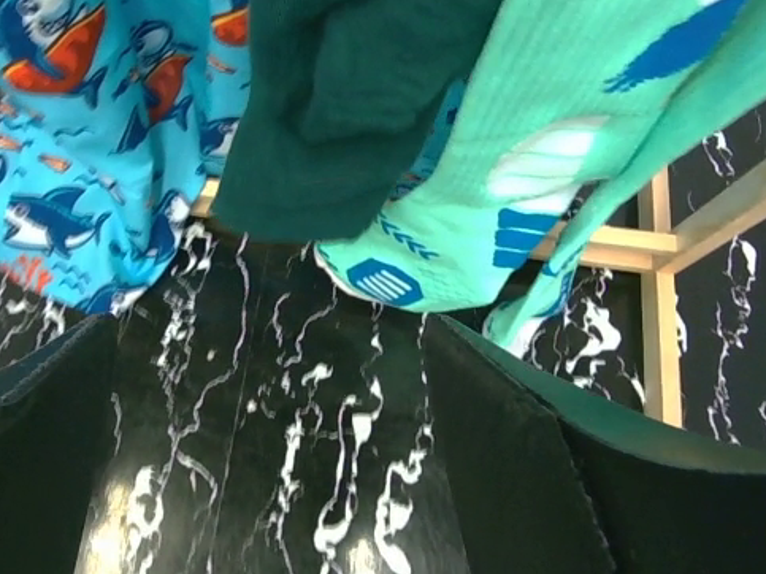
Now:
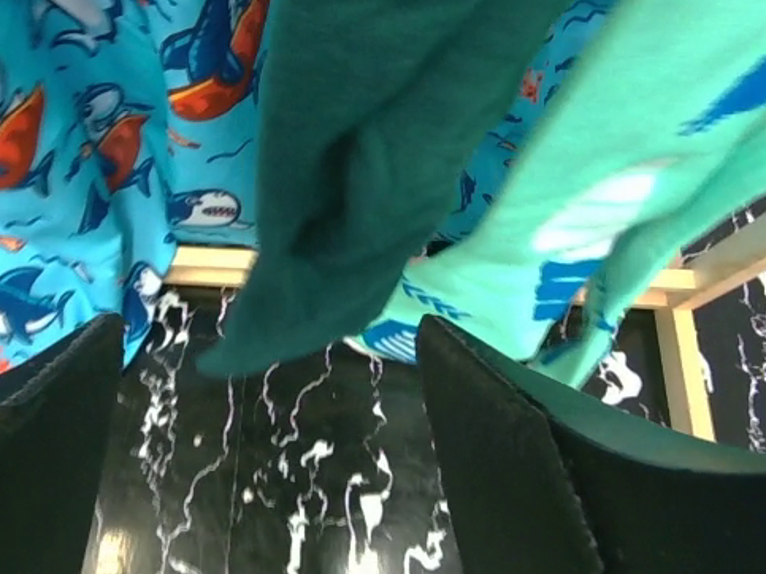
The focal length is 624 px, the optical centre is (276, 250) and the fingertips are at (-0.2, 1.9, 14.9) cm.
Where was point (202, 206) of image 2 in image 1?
[232, 134]
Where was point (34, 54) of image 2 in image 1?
out of view
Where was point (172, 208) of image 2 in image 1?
[205, 136]
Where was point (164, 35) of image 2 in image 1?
out of view
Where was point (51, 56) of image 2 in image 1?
out of view
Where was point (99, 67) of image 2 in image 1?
[154, 4]
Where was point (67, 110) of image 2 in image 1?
[123, 35]
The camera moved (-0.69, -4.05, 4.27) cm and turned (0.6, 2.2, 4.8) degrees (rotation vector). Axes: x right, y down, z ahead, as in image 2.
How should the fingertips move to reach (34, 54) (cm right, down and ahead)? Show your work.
In image 1: out of view, so can't triangulate
Estimated depth ≈ 27.6 cm
Right of the camera ≈ -10.8 cm
Down from the camera ≈ -8.8 cm
Offset = (right, down, depth) - fingertips = (-10.8, -8.8, 27.6) - (-0.2, 1.9, 14.9) = (-10.6, -10.7, 12.7) cm
Between the fingers? no
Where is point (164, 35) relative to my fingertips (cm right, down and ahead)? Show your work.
In image 1: out of view, so can't triangulate
Estimated depth ≈ 23.7 cm
Right of the camera = (x - centre x) × depth / focal length = (164 - 276) × 23.7 / 624 = -4.3 cm
Down from the camera = (y - centre y) × depth / focal length = (35 - 250) × 23.7 / 624 = -8.2 cm
Offset = (right, down, depth) - fingertips = (-4.3, -8.2, 23.7) - (-0.2, 1.9, 14.9) = (-4.1, -10.1, 8.8) cm
Between the fingers? no
